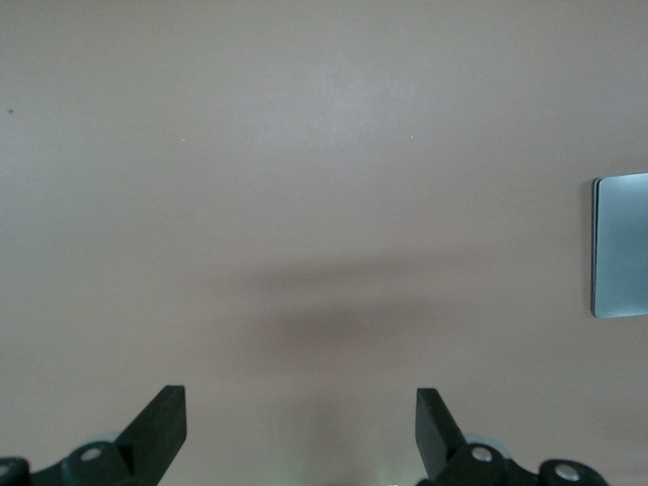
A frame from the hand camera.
camera range to point <214, 348> = 61.2 cm.
which farther point <437, 35> vs point <273, 307> = Point <273, 307>.
distance from camera to point <19, 96> = 54.7 cm.
point <214, 348>–point <19, 96> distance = 45.5 cm.
